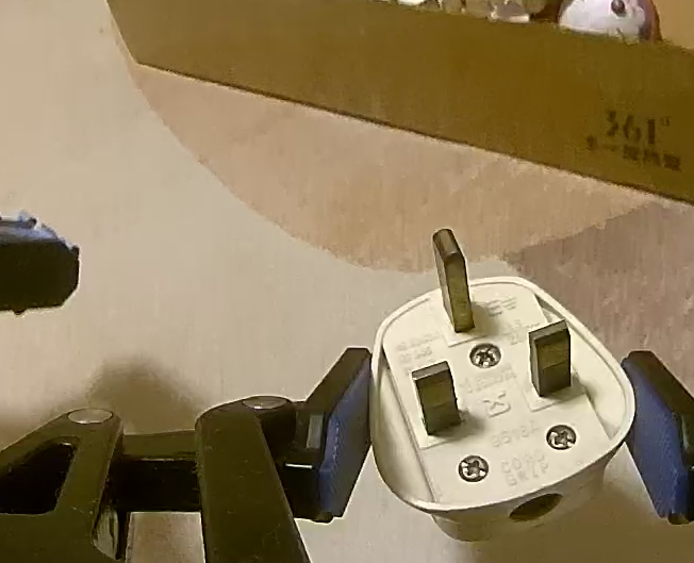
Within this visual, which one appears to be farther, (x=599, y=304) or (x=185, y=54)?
(x=185, y=54)

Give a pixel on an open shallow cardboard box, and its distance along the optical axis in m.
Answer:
(460,81), 0.294 m

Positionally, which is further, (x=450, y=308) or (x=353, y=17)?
(x=353, y=17)

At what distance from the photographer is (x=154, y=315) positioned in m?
0.309

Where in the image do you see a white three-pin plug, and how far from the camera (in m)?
[502, 427], 0.126 m

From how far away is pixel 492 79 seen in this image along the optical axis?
0.928ft

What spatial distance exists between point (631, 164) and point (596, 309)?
5.9 cm

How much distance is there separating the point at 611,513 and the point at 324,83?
225 mm

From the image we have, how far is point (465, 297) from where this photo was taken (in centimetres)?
14.1

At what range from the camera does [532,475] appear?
119mm

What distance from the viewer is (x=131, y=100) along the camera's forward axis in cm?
42.3

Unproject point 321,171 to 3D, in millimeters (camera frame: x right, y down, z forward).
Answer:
(-11, -46, 337)

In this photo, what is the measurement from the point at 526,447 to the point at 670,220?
0.177 m

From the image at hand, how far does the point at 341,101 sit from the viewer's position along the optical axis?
352mm

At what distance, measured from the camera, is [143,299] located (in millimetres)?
317

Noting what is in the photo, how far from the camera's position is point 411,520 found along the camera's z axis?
0.742 feet

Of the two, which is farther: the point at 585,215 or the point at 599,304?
the point at 585,215

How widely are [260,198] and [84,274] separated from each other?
8.6 centimetres

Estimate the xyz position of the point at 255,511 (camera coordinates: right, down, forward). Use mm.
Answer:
(-10, 23, 78)
